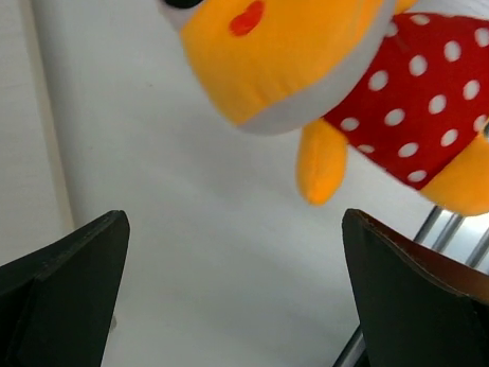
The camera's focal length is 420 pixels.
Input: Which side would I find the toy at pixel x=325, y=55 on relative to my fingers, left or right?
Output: right
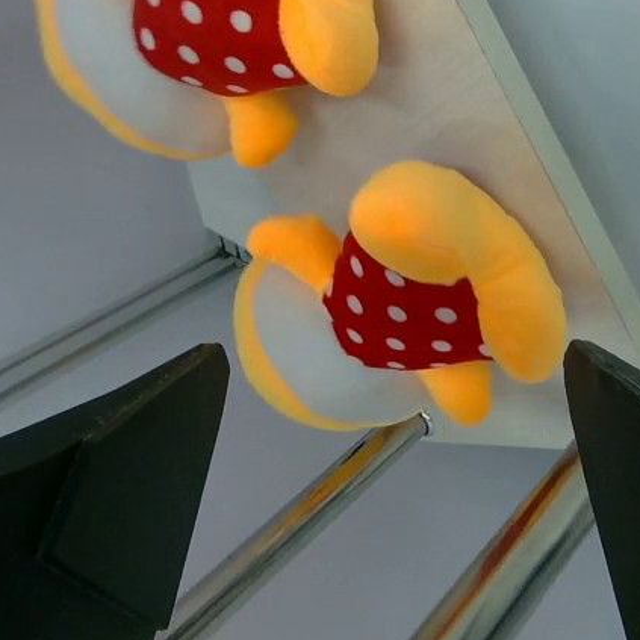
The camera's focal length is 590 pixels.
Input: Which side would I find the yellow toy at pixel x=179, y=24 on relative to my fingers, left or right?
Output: left
